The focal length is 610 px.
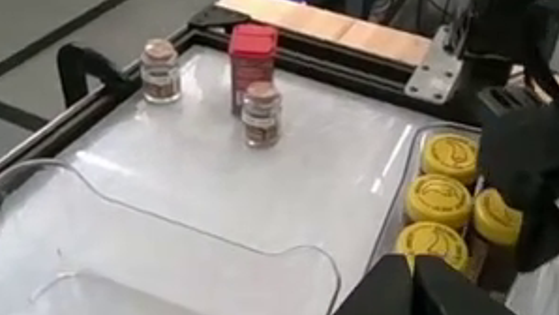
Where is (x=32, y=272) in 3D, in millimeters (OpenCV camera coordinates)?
(-198, 95, 521)

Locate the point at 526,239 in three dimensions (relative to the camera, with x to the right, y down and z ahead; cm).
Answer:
(16.4, 5.4, 38.4)

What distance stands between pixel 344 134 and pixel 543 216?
0.338m

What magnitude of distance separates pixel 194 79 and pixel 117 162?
164mm

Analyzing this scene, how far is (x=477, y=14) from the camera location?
616 mm

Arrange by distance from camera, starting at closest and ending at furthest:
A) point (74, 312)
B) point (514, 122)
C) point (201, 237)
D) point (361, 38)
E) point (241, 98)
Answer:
point (514, 122) < point (74, 312) < point (201, 237) < point (241, 98) < point (361, 38)

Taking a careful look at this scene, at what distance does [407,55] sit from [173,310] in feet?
1.601

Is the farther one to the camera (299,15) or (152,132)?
(299,15)

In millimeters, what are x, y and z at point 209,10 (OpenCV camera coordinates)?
(-92, -201, 860)

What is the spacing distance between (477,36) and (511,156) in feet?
1.073

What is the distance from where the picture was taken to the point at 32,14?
2.798 metres

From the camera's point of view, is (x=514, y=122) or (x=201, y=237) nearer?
(x=514, y=122)

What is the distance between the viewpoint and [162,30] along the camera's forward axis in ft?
8.927

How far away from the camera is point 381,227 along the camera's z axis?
57.0 centimetres

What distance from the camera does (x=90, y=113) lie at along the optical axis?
0.679 meters

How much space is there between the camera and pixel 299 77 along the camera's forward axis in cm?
76.7

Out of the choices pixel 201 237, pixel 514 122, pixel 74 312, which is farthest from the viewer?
pixel 201 237

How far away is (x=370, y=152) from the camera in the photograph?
2.156ft

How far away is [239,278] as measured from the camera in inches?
20.42

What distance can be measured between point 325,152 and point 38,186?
28.1 cm

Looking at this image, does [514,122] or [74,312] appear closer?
[514,122]

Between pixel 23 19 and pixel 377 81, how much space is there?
2397 millimetres

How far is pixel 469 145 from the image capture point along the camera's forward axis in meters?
0.481
